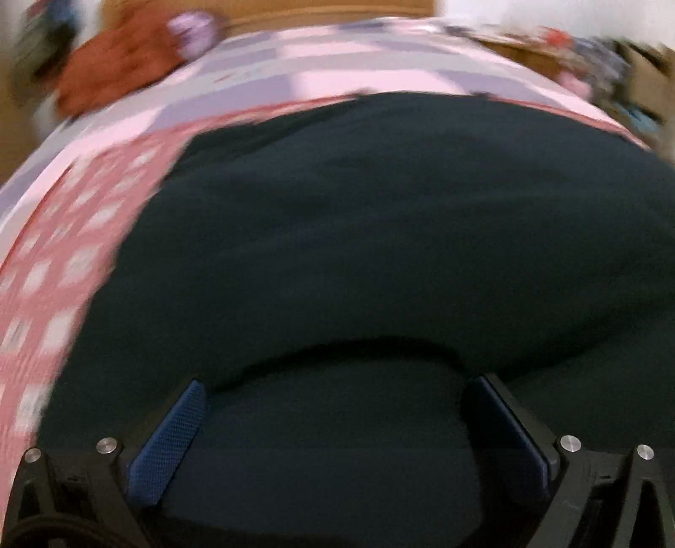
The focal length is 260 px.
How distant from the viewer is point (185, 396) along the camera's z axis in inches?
3.63

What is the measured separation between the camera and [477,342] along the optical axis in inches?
4.62

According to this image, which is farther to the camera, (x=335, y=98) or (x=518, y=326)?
(x=335, y=98)

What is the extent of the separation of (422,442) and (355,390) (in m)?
0.036

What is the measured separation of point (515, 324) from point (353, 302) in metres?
0.087

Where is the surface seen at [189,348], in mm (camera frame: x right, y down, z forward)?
(-76, 37, 123)

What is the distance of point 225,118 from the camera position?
0.336m

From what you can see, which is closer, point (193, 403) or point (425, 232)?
point (193, 403)

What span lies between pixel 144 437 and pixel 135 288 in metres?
0.111

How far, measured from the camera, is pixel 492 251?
136 mm

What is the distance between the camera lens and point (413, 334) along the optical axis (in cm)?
12.0

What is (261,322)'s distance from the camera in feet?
0.415

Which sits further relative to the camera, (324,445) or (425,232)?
(425,232)

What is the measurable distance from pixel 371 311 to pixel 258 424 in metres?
0.071

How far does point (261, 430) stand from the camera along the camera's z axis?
0.308ft

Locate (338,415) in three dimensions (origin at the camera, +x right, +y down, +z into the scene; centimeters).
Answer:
(0.1, 5.5, 9.8)

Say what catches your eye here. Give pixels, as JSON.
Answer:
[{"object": "pink checked bedcover", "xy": [63, 269]}]

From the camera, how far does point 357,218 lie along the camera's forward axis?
0.153 m
